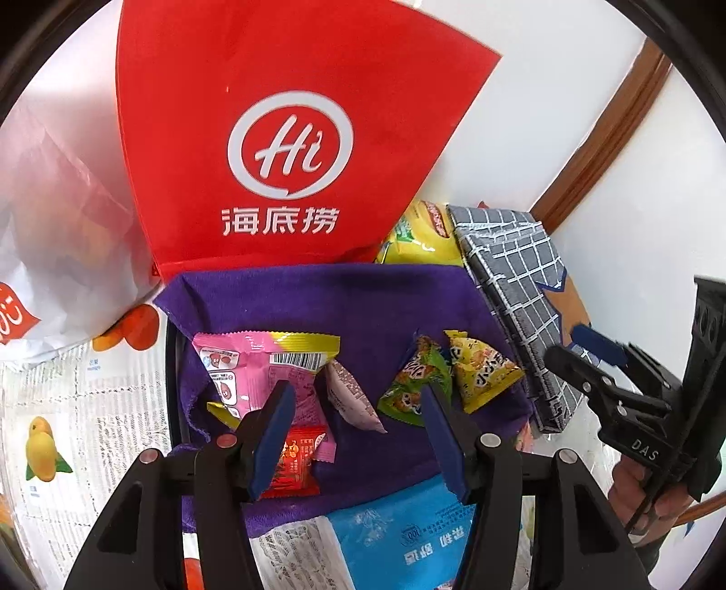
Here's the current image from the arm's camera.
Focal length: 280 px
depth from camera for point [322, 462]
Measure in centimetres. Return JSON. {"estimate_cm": 20.0}
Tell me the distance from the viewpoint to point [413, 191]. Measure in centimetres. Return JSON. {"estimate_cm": 21.9}
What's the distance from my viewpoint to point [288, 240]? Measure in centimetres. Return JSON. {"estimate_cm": 22.9}
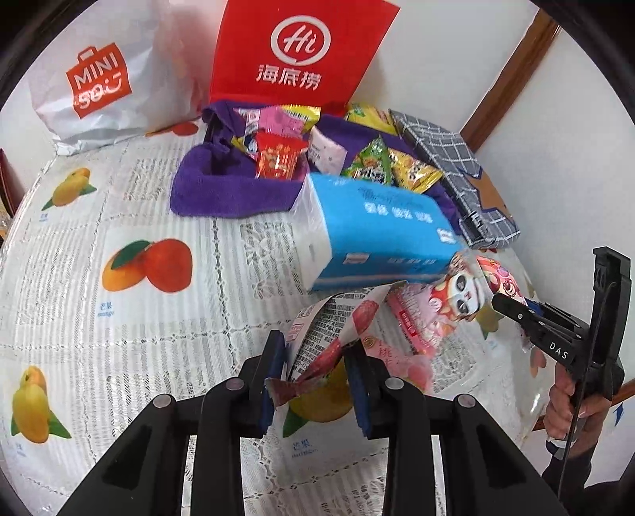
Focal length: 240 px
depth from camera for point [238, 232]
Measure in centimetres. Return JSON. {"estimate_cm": 20.8}
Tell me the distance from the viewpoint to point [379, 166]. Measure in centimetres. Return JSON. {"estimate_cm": 27.3}
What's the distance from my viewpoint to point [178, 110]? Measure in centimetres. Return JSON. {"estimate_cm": 25.4}
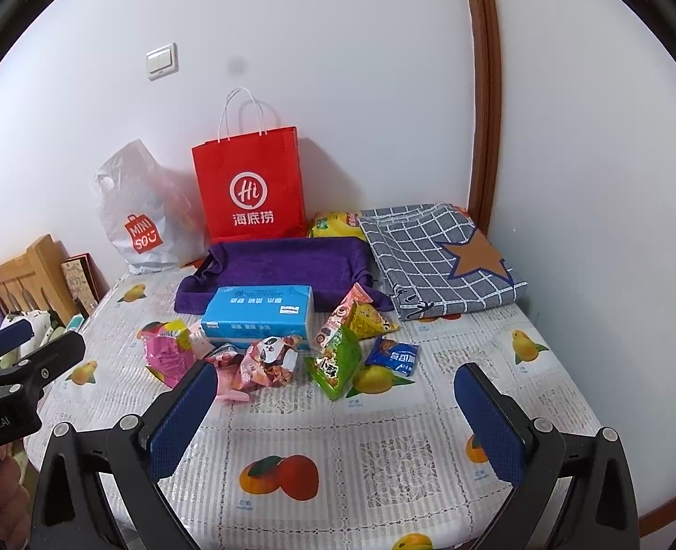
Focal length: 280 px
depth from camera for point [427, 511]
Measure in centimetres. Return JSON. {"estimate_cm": 18.9}
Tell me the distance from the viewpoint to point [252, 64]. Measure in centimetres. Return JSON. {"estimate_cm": 49.2}
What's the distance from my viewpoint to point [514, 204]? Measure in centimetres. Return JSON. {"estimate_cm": 56.6}
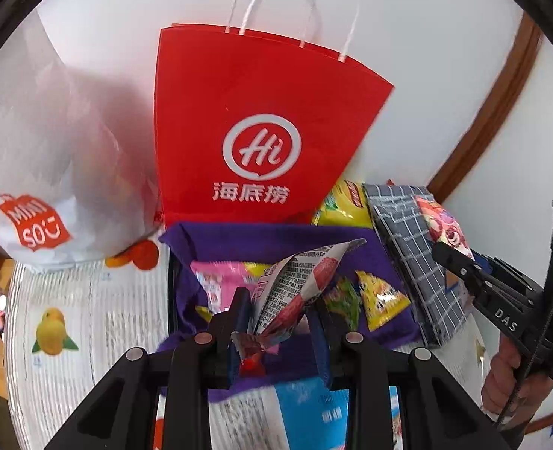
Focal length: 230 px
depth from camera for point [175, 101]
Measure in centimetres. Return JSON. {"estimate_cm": 16.8}
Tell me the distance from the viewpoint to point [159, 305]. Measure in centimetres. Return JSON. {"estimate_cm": 24.4}
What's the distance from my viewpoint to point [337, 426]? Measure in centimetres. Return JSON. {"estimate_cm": 15.2}
